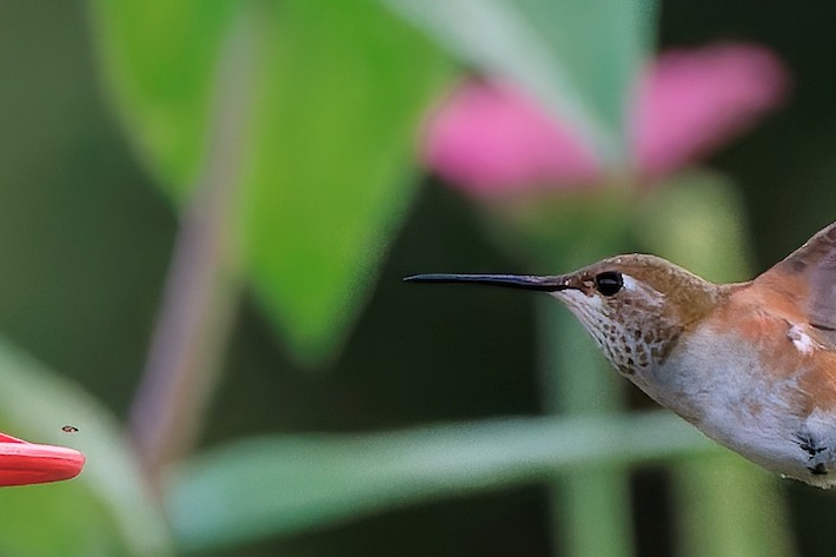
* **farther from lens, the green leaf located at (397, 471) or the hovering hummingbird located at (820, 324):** The green leaf
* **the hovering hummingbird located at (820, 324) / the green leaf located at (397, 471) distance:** 0.084m
